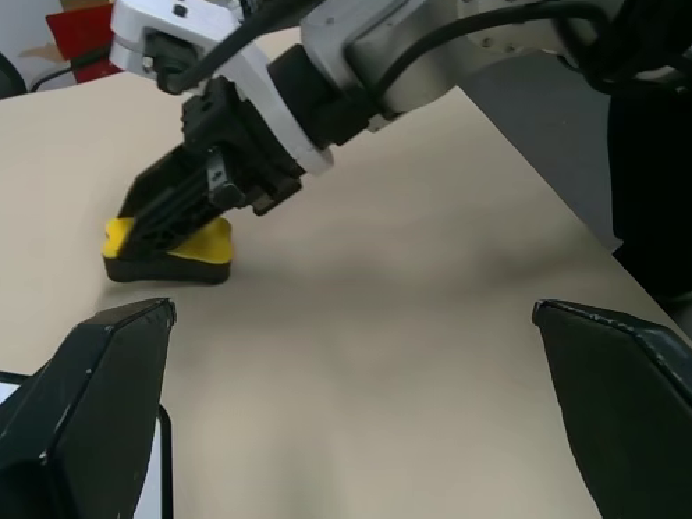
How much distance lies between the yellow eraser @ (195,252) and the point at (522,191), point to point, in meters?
0.192 m
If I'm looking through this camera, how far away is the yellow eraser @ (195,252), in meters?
0.286 m
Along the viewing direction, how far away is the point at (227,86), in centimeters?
24.8 cm
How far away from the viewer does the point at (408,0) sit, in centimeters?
22.7 cm
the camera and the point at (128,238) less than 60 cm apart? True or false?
true
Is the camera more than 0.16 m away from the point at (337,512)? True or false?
true
